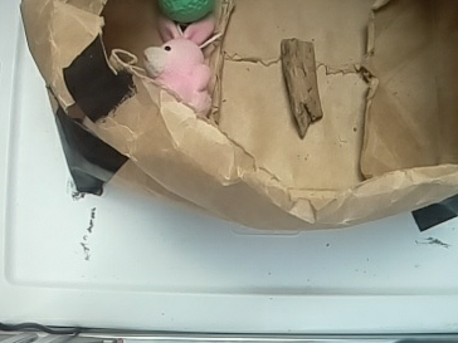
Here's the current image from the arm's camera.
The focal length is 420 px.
Depth reading at the wood chip?
A. 0.272 meters
B. 0.177 meters
C. 0.115 meters
-> A.
Depth reading at the brown paper basin?
A. 0.079 meters
B. 0.155 meters
-> B.
Depth reading at the pink plush rabbit?
A. 0.072 meters
B. 0.250 meters
C. 0.464 meters
D. 0.134 meters
-> B.
Depth reading at the white tray?
A. 0.402 meters
B. 0.278 meters
-> B.
Looking at the picture, what's the actual width of the wood chip?
-> 0.022 meters
